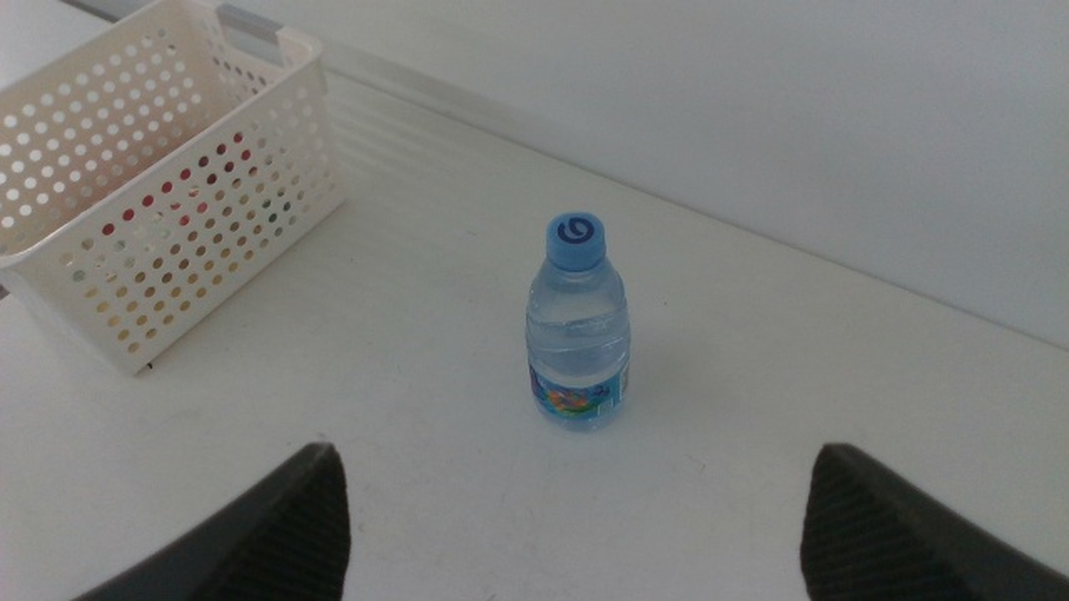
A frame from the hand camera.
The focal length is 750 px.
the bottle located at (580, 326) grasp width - 0.060m
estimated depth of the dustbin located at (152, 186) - 0.489m
